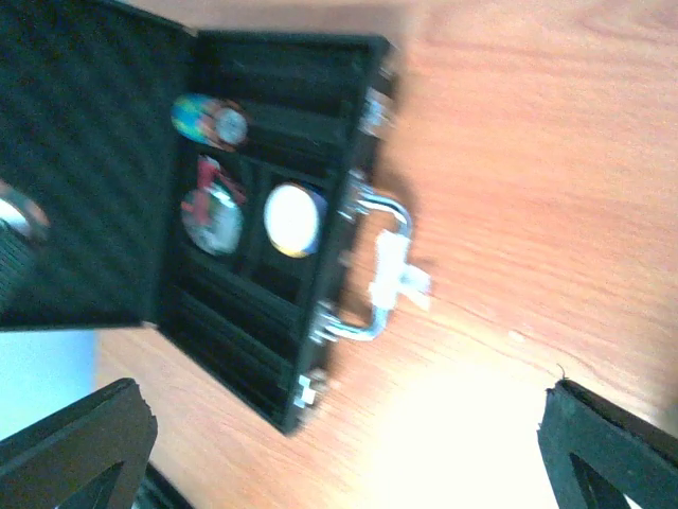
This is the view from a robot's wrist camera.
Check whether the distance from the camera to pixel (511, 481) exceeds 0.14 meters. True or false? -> true
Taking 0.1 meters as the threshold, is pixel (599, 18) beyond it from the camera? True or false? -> true
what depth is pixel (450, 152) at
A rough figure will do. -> approx. 0.27 meters
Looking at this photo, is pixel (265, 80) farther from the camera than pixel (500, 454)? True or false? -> true
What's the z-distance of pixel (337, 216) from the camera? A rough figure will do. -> approx. 0.28 meters
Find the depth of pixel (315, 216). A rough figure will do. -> approx. 0.30 meters
